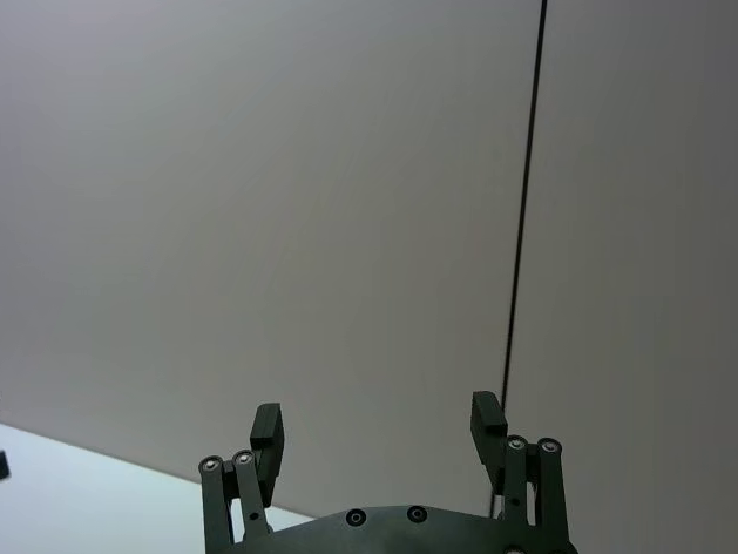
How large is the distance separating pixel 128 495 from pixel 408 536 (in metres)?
0.547

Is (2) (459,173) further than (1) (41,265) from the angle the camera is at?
No

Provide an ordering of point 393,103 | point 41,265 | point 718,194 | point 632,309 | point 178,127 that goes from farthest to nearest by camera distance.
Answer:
point 41,265 > point 178,127 > point 393,103 > point 632,309 > point 718,194

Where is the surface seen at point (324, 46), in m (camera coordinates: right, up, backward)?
(-0.041, 0.210, -0.418)

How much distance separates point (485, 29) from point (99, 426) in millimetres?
638

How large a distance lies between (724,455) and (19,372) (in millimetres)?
814

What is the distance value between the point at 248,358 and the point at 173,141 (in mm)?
247

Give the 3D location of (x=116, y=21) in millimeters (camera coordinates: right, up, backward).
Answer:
(-274, 277, -495)

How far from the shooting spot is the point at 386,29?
0.396 meters

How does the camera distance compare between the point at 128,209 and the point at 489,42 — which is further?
the point at 128,209

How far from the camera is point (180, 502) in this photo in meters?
0.511

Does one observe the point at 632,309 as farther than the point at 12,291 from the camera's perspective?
No

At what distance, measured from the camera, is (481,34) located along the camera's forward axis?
0.370 m

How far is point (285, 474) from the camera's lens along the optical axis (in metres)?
0.506

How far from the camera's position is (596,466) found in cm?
39.5

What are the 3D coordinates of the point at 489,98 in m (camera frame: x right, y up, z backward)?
(0.099, 0.146, -0.376)

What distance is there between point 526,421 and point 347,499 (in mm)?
207

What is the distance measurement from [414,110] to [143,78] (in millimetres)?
307

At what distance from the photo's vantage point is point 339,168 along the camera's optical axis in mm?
431

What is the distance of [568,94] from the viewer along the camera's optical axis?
356 mm

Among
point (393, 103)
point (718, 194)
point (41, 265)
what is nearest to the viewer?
point (718, 194)

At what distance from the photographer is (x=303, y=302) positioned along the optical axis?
466mm

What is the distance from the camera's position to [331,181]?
0.436 m
